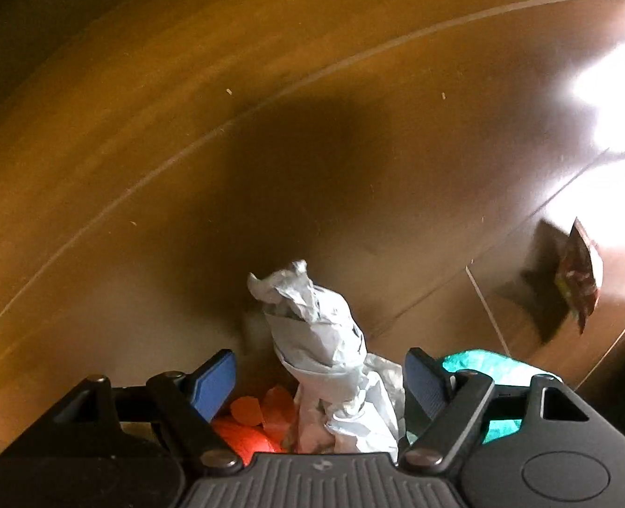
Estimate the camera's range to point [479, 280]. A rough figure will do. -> Its depth is about 176 mm.
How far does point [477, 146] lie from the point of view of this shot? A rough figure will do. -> Close to 173 mm.
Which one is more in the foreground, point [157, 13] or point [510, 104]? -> Point [157, 13] is nearer.
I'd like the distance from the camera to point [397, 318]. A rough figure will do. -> Somewhere near 171 mm.
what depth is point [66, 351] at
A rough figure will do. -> Approximately 154 mm.
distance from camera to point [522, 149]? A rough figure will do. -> Looks like 176 mm.
